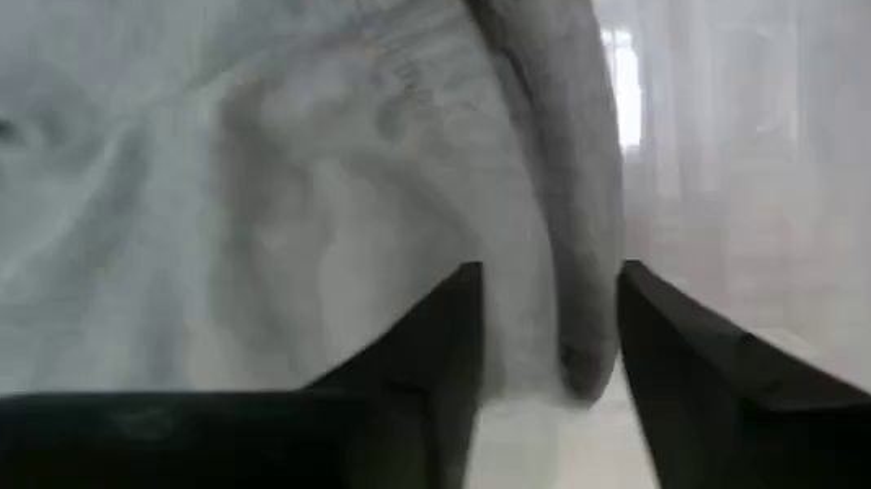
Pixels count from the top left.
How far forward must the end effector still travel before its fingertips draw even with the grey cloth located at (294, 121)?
The grey cloth located at (294, 121) is 43mm ahead.
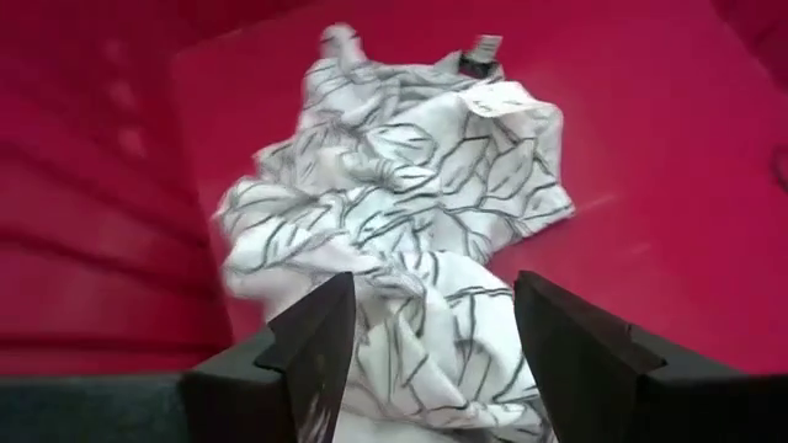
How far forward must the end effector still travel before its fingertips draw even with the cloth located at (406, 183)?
The cloth located at (406, 183) is 80mm ahead.
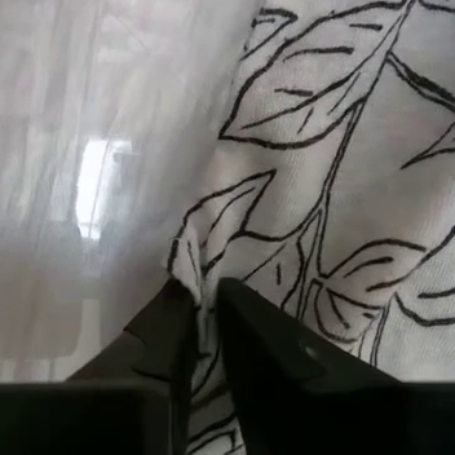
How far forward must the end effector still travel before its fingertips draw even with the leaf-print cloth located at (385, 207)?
The leaf-print cloth located at (385, 207) is 7mm ahead.
